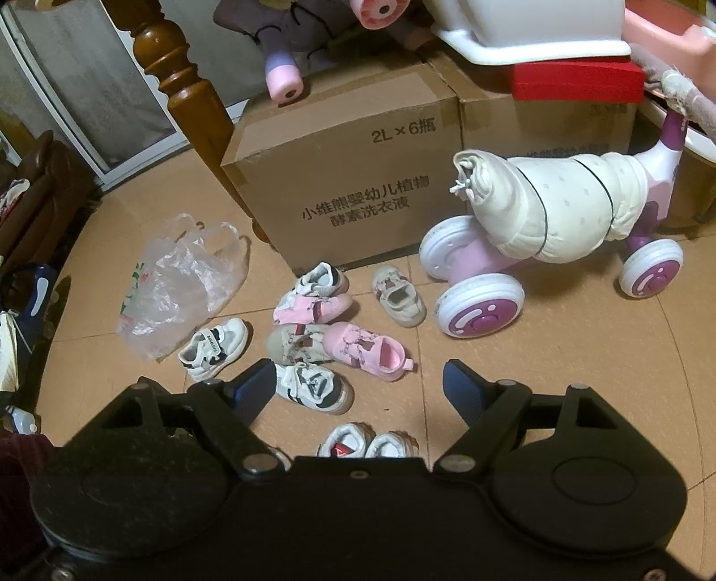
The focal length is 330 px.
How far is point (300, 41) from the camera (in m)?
0.558
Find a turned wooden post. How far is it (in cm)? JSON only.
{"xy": [197, 110], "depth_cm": 43.9}
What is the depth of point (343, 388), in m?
0.502
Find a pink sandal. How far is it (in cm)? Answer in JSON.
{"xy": [349, 343], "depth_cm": 49.5}
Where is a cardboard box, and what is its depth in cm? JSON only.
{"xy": [344, 174], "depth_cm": 48.0}
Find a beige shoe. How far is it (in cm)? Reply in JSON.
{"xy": [396, 293], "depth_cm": 55.4}
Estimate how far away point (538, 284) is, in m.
0.538
